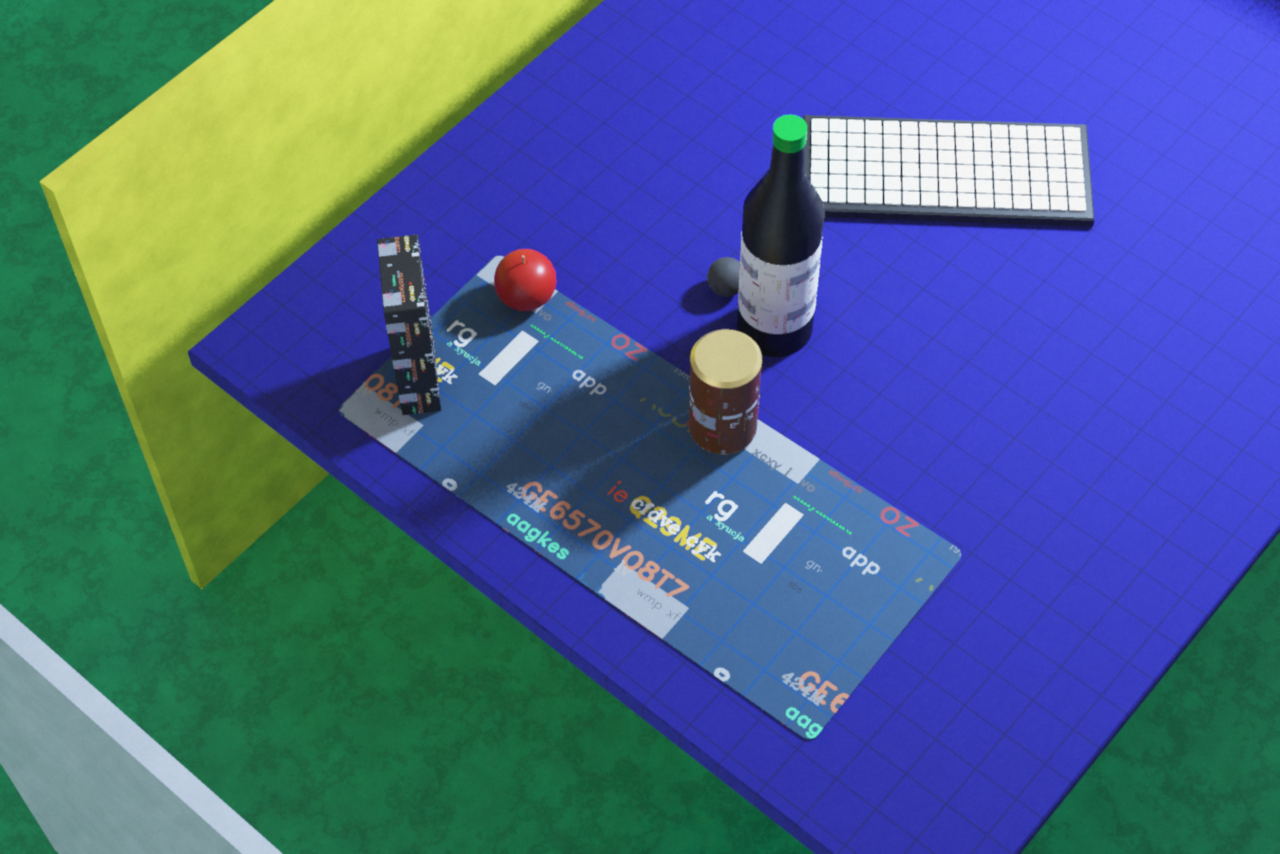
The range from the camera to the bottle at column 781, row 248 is one hundred ninety-eight centimetres.
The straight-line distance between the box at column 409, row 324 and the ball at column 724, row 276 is thirty-five centimetres.
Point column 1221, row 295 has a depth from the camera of two hundred sixteen centimetres.
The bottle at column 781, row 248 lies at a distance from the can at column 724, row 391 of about fourteen centimetres.
